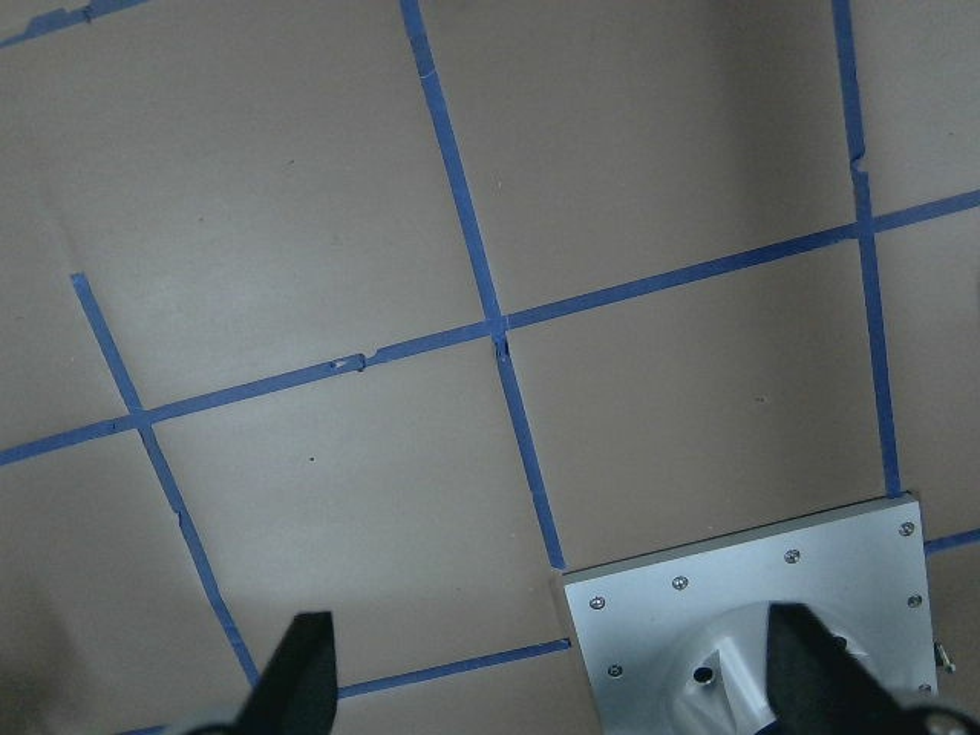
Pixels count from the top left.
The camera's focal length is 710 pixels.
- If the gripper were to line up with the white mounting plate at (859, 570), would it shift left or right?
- Right.
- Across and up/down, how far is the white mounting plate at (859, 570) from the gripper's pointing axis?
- Right 24.7 cm; down 12.3 cm.
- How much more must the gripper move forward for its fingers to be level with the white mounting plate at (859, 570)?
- 33.3 cm.
